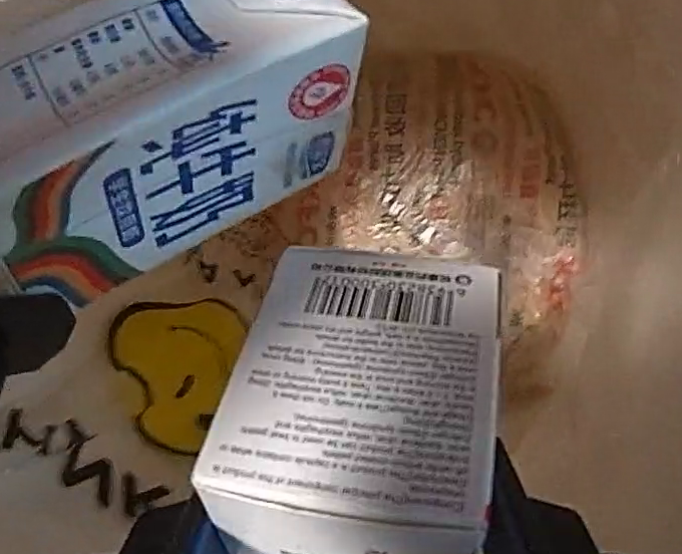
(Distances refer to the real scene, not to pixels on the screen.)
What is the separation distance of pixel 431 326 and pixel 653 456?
80 millimetres

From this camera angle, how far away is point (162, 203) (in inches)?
3.64

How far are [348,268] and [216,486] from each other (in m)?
0.046

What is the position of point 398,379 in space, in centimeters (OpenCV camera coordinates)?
(0.9, 1.6, 9.4)

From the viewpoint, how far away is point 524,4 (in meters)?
0.199

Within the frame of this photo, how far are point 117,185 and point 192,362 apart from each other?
0.596ft

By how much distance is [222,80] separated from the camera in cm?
7.8

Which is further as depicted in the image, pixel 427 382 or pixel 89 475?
pixel 89 475

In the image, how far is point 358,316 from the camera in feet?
0.339

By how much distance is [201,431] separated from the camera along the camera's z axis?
238mm

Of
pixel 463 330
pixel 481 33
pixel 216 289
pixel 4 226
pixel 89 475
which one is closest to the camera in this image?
pixel 4 226

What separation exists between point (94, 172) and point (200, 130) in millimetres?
16

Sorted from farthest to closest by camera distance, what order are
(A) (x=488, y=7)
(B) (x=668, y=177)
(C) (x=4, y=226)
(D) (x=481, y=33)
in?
(D) (x=481, y=33)
(A) (x=488, y=7)
(B) (x=668, y=177)
(C) (x=4, y=226)

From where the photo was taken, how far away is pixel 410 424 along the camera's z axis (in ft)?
0.289

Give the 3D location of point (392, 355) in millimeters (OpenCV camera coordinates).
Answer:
(8, 12, 97)

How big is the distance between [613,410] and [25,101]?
0.173m

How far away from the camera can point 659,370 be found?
0.487 ft

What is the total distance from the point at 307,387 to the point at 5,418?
133 millimetres

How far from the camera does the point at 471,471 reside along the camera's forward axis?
0.269 ft

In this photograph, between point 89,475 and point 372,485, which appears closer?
point 372,485

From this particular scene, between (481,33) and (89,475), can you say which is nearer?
(89,475)

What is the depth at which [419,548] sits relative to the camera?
82mm

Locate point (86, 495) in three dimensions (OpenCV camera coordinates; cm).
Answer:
(-8.5, 7.2, 18.4)
